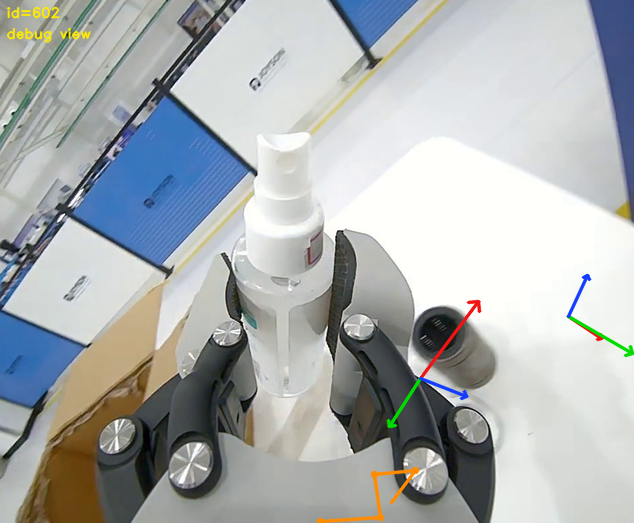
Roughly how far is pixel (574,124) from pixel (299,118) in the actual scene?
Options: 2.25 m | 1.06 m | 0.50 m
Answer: 2.25 m
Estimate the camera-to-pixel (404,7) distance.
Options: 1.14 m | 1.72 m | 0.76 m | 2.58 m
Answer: 2.58 m
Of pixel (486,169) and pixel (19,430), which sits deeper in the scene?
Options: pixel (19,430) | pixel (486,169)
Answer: pixel (19,430)
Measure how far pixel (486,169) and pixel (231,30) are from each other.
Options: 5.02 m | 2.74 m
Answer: 2.74 m
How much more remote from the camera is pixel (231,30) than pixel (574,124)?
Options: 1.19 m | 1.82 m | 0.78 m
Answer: 1.19 m
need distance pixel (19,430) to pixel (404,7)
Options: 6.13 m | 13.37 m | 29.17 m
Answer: 6.13 m
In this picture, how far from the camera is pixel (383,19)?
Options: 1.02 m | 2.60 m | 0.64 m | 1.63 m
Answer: 2.60 m
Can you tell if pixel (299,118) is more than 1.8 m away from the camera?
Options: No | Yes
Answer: Yes
